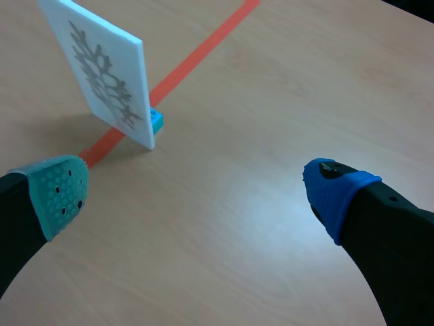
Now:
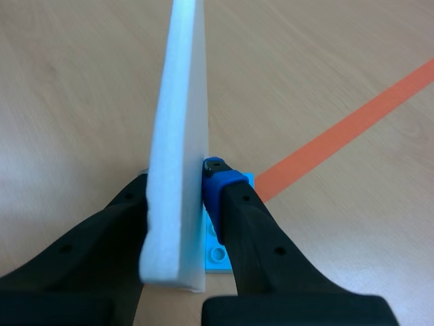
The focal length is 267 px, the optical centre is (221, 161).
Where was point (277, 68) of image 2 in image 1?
[140, 31]
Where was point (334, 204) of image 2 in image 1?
[190, 103]
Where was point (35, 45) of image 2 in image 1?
out of view
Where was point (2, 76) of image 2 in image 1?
out of view
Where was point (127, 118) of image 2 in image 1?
[41, 88]
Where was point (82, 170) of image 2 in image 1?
[21, 126]
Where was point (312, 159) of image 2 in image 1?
[173, 83]
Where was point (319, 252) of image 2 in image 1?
[185, 130]
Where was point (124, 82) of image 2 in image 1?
[29, 64]
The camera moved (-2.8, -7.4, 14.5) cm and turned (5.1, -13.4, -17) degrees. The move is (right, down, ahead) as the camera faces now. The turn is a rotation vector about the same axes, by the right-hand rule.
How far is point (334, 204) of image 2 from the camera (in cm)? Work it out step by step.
In image 1: (190, 103)
Lens distortion: small
With the camera's turn undone = (190, 103) rotated by (-5.1, 13.4, 17) degrees = (267, 130)
Disparity in y = 130 − 204 = -74 px
Pixels from centre = 130 − 161 = -31 px
Depth = (focal length × move down − pixels from centre × move ahead) / disparity = (267 × (-7.4) − (-31) × 14.5) / (-74) = (-1975.8 − (-449.5)) / (-74) = -1526.3 / (-74) = 20.6 cm
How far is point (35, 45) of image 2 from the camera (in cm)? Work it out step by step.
In image 1: out of view, so can't triangulate
Depth ≈ 28.5 cm
